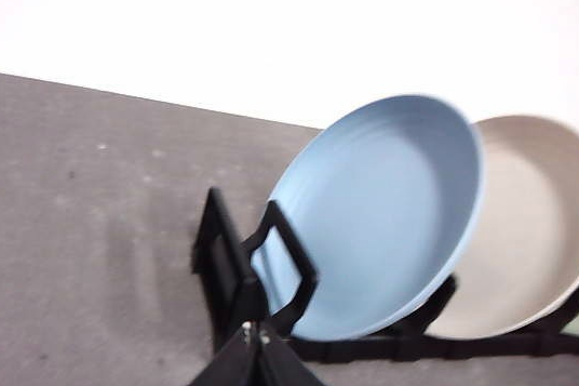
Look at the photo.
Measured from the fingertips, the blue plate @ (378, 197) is 0.278 m away.
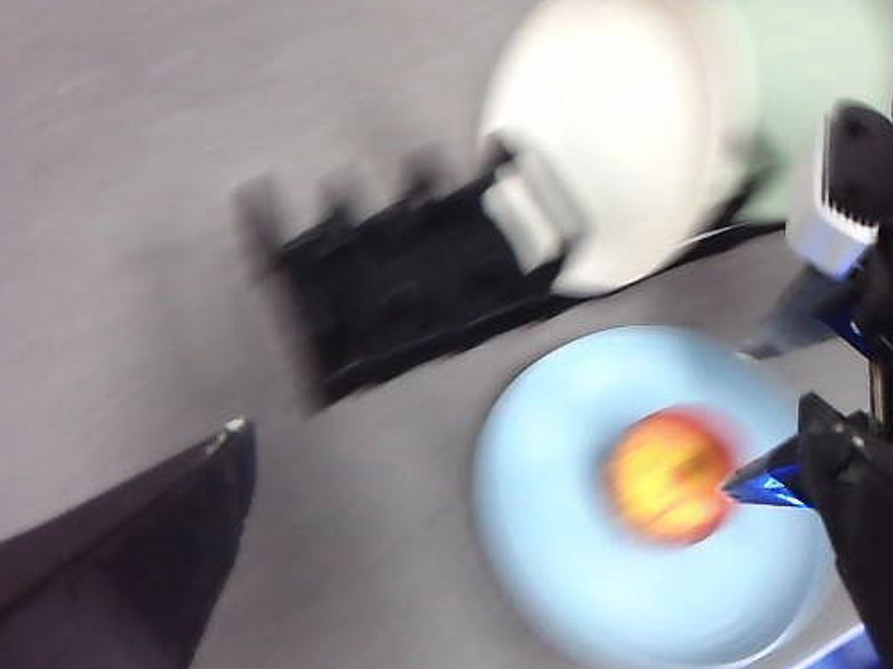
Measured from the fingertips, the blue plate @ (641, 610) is 0.341 m away.
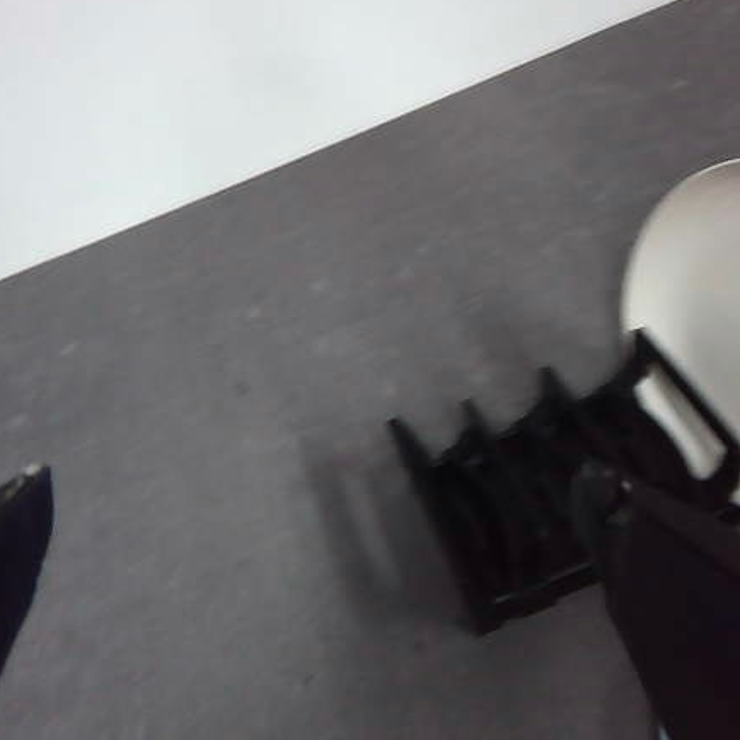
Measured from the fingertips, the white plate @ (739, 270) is 0.432 m away.
